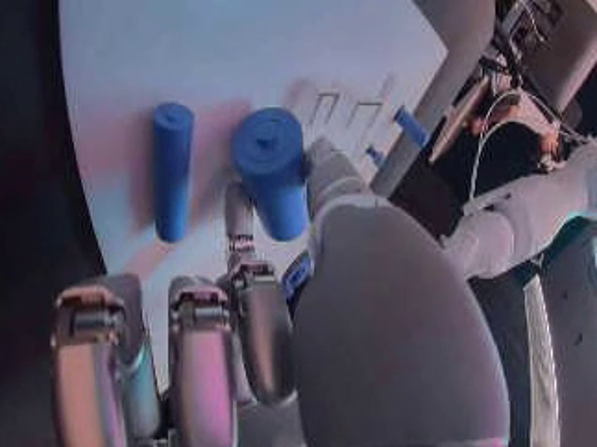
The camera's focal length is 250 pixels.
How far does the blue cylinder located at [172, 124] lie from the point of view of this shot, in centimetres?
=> 7.2 centimetres, roughly.
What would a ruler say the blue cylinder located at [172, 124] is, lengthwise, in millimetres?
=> That's around 47 millimetres.
